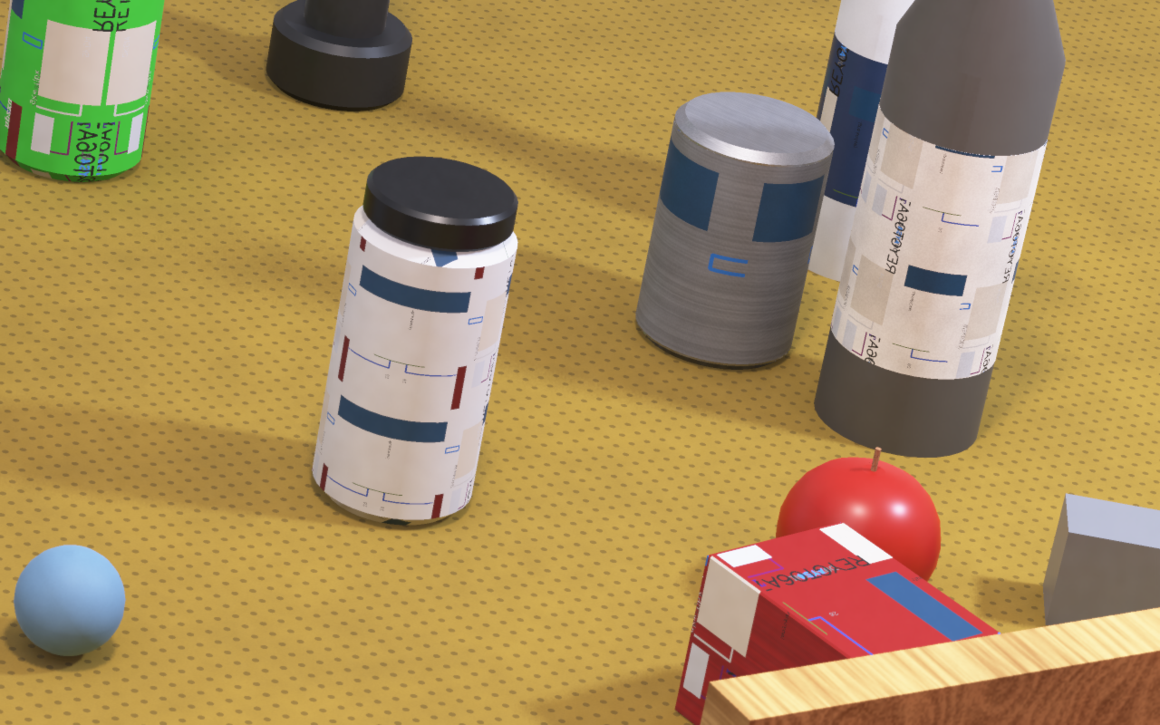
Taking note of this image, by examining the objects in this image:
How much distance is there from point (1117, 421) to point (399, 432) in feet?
1.316

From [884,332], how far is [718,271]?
0.089 meters

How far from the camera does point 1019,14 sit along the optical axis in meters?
1.980

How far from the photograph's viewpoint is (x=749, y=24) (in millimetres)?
2500

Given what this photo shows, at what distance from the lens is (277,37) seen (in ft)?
7.536

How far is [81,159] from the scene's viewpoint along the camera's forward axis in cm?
215.7

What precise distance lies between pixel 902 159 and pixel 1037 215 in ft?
1.106

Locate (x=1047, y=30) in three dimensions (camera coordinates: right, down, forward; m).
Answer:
(0.203, -0.144, 1.990)

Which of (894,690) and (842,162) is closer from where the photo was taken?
(894,690)

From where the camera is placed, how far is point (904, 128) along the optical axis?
2003mm

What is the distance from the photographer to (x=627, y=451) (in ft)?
6.616

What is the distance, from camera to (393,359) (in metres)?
1.880

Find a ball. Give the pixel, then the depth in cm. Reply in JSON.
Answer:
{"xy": [69, 600], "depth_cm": 175.3}

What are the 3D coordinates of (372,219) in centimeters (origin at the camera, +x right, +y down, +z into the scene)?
(-8.5, -5.8, 187.1)

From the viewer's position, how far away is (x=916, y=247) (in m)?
2.017

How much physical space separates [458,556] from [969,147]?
0.294 metres

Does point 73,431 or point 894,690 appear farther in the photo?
point 73,431

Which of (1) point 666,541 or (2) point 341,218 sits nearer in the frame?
(1) point 666,541
